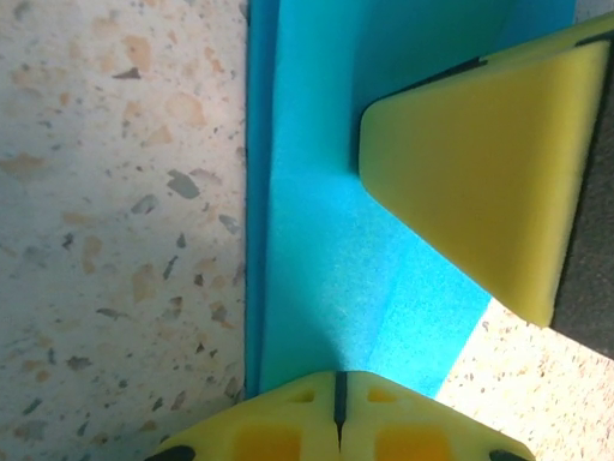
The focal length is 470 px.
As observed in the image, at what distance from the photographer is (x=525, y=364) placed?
142 mm

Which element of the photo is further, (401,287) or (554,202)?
(401,287)

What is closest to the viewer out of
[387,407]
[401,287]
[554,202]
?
[554,202]

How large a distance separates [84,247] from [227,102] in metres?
0.028

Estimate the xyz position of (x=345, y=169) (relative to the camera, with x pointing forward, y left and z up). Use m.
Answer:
(0.082, -0.007, 0.011)

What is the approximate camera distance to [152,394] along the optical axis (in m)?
0.072

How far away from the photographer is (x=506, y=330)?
0.131 meters

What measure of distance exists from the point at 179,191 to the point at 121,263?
0.49 inches

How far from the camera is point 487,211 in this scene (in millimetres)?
59

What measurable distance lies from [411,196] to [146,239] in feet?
0.128

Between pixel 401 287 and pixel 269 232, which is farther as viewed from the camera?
pixel 401 287

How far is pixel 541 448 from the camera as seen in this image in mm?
165

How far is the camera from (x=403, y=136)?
70 millimetres

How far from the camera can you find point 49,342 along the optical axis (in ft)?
0.205

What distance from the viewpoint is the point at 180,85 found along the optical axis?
0.210ft

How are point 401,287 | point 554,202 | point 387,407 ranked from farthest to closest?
point 401,287
point 387,407
point 554,202

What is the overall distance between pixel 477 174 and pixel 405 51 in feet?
0.116

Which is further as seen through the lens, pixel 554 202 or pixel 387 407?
pixel 387 407

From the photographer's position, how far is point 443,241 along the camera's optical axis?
67 millimetres

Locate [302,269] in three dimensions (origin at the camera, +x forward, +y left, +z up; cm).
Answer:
(8.2, 0.1, -0.7)

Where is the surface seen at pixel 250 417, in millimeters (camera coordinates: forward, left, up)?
(71, 9, -28)

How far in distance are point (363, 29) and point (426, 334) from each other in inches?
2.65
